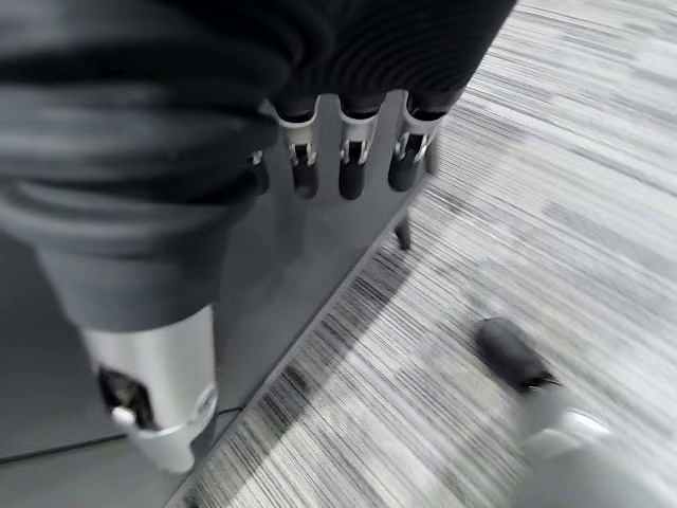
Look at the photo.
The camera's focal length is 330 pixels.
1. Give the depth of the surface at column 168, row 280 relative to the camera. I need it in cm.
6.3 centimetres from the camera.
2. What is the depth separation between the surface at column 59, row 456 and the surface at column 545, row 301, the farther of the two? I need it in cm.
Looks like 34.1 centimetres.
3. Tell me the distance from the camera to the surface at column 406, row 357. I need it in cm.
60.6 centimetres.
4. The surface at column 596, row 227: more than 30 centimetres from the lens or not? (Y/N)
Y
